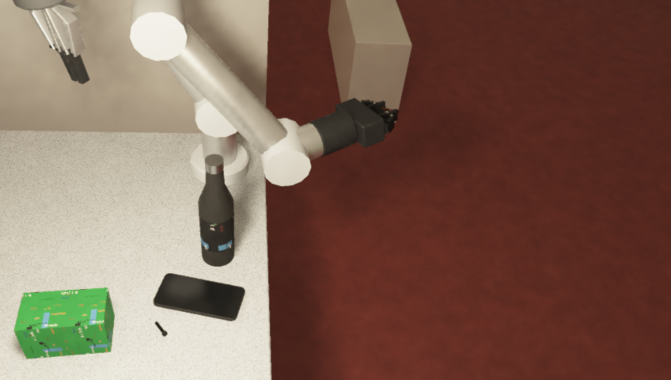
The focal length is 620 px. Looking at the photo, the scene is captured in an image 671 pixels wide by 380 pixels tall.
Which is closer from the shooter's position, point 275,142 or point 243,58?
point 275,142

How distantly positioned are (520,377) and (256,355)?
3.238 ft

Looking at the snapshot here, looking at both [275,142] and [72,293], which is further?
[275,142]

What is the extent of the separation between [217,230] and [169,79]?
2.018 feet

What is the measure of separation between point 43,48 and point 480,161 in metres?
1.571

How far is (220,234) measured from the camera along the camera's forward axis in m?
1.067

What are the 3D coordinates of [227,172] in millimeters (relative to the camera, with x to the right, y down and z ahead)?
(-219, -35, 1257)

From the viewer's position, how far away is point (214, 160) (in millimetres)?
987

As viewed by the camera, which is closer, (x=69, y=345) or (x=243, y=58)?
(x=69, y=345)

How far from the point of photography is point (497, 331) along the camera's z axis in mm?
1815

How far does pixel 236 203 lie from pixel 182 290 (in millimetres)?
239

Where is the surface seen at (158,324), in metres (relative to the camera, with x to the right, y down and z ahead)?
(-0.291, 0.221, 1.018)

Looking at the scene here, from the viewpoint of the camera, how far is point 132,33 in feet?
3.322

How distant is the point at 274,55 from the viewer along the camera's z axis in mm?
2780

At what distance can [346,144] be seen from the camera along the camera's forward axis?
1.239m

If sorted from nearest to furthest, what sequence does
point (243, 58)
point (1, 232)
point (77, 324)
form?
point (77, 324) < point (1, 232) < point (243, 58)

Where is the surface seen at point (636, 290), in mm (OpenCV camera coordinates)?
(967, 321, 1986)

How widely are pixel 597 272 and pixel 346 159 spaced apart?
3.093 ft

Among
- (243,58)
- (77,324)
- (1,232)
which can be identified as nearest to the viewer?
(77,324)

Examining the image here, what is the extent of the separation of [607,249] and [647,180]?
474mm

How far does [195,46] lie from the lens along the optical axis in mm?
1065

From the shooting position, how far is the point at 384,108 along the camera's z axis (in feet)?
4.281

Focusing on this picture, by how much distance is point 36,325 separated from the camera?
911mm
